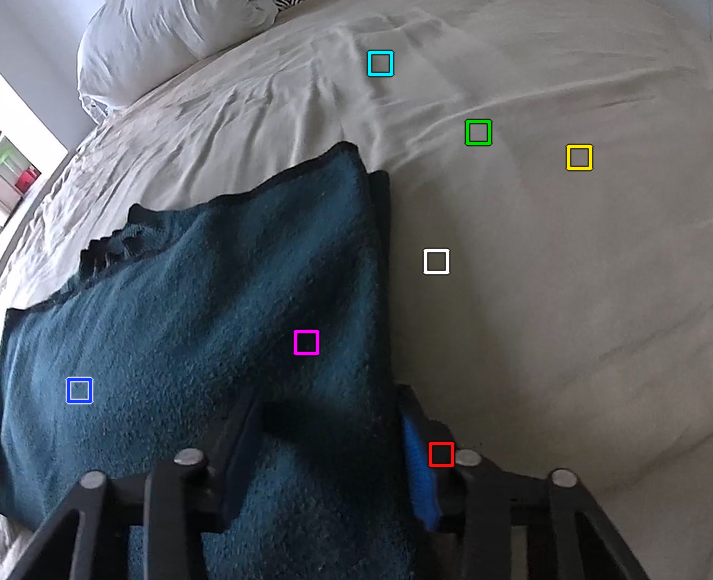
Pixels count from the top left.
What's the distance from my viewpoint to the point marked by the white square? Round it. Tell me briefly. Estimated at 17 centimeters.
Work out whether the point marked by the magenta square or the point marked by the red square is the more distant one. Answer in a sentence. The farther one is the point marked by the magenta square.
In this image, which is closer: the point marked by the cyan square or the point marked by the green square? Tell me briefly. The point marked by the green square, it seems.
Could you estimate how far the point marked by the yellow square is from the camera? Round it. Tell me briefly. Close to 17 centimeters.
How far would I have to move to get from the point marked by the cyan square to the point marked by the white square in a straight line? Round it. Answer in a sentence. It's about 30 centimeters.
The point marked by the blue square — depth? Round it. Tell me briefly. About 16 centimeters.
